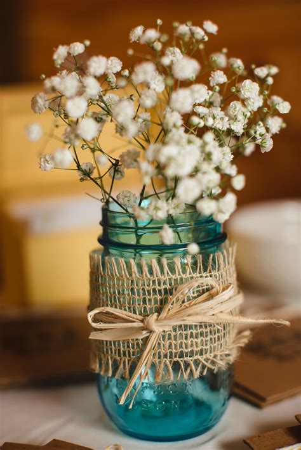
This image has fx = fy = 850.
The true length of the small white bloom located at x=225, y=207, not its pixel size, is 0.017 m.
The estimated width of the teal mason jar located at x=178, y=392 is 0.075 m.
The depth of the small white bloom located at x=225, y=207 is 0.437 m.
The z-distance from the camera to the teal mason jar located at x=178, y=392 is 0.488 m.
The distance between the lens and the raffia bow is 0.471 m.
